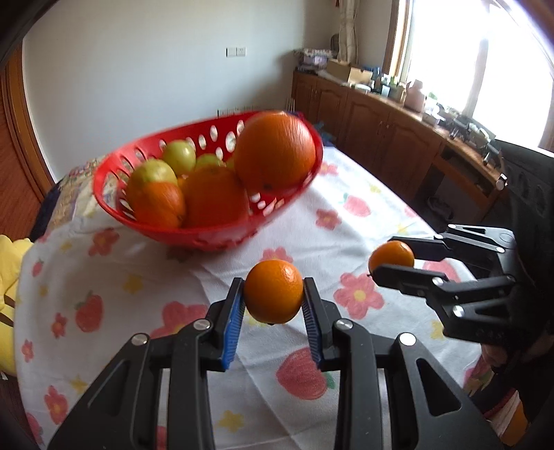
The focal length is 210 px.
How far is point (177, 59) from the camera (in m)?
1.136
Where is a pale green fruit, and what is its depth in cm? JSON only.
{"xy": [179, 153], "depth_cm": 23.1}
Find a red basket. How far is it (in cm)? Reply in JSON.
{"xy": [214, 135], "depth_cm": 28.8}
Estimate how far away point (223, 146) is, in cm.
29.3
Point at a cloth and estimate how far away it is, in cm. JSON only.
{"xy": [106, 283], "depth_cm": 18.2}
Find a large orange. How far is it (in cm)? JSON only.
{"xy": [274, 156], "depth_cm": 16.0}
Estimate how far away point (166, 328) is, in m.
0.164
